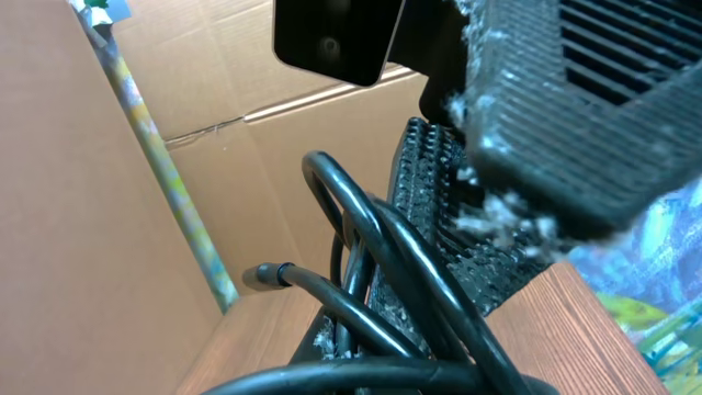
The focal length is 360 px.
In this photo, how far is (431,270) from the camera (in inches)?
2.83

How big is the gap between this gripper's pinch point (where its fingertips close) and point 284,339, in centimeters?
72.1

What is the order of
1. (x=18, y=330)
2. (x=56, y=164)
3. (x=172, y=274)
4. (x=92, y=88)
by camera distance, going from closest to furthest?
(x=18, y=330)
(x=56, y=164)
(x=92, y=88)
(x=172, y=274)

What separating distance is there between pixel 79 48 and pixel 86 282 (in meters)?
0.43

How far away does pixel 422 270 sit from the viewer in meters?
0.07

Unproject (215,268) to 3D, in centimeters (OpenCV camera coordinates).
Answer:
(-35.4, 18.2, 92.1)

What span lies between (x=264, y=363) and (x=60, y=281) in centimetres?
37.6

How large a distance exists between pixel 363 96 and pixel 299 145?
0.17m

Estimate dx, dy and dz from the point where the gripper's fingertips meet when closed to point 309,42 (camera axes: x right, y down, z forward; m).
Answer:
(-0.015, -0.091, 0.035)

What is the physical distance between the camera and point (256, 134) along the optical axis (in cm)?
76.7

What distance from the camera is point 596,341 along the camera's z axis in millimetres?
531

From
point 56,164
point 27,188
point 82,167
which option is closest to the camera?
point 27,188

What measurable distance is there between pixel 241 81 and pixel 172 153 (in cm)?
24.7

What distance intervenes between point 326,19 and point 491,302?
4.15 inches

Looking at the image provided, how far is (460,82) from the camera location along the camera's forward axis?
112 millimetres

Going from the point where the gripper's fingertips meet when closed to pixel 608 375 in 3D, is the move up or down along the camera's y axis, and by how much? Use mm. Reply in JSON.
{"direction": "down", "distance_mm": 209}

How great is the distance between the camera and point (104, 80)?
2.272ft

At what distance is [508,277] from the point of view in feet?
0.27

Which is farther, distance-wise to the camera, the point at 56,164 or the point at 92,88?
the point at 92,88

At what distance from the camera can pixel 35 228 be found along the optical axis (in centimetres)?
52.4

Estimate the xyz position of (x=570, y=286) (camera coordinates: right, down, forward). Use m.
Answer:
(0.400, 0.162, 0.646)

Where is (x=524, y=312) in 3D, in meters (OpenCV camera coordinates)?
(0.305, 0.201, 0.624)

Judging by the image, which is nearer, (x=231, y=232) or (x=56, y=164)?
(x=56, y=164)

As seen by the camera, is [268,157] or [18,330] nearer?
[18,330]

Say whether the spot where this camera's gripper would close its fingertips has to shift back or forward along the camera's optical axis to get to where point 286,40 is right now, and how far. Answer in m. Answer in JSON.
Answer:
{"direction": "forward", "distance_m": 0.036}

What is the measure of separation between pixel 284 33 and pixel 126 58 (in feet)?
2.62

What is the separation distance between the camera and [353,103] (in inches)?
28.08
